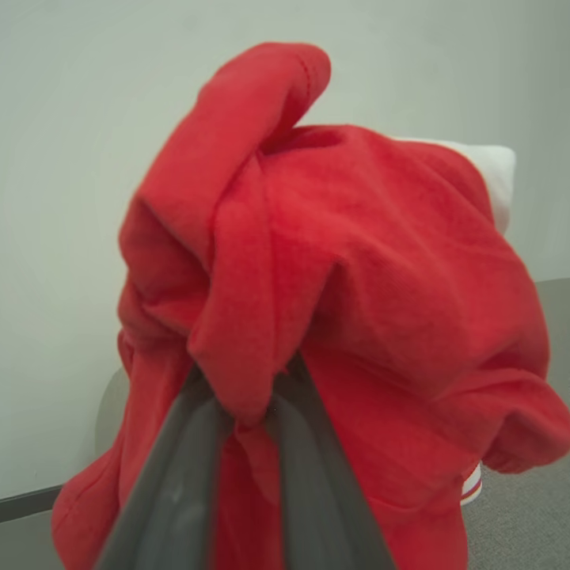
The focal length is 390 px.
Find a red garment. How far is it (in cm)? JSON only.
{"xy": [312, 242], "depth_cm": 7.8}
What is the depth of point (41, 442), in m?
0.66
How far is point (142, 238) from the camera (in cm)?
7.8
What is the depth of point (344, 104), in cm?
57.6
